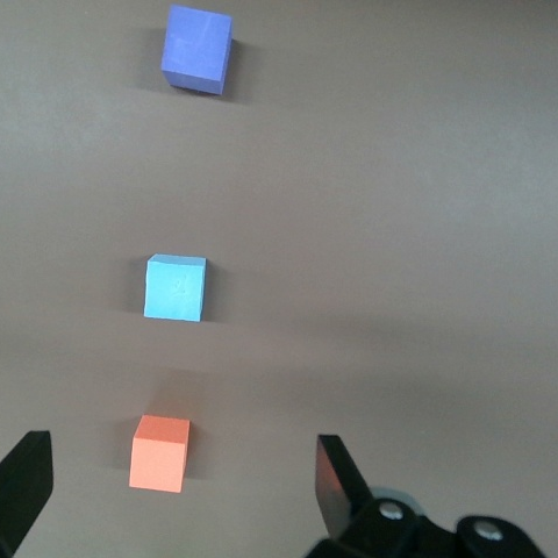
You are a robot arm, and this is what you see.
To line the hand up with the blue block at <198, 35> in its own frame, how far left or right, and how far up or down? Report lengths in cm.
0.5 cm to the left and 26.4 cm up

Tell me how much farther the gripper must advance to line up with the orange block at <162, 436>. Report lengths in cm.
~34.0 cm

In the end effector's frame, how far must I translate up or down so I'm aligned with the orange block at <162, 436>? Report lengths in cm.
16.1 cm down

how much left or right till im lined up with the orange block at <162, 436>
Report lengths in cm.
5.1 cm to the left

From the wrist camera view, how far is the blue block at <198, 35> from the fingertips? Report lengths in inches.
~15.7 in

